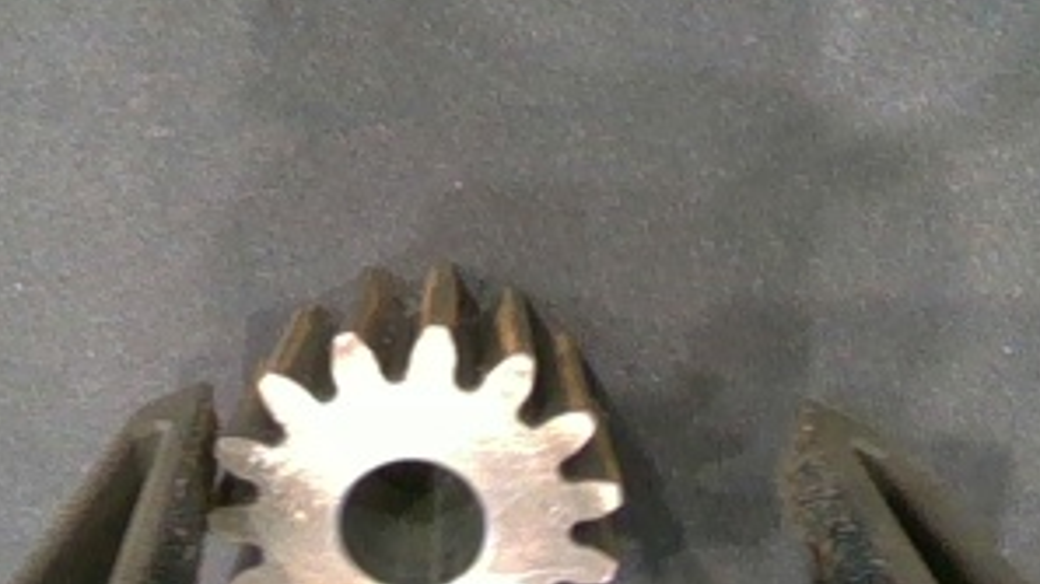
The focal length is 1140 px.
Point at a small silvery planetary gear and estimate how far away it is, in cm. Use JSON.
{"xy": [418, 452], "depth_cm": 11.0}
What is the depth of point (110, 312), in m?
0.13
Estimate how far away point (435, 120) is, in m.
0.12
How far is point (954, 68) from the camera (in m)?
0.12
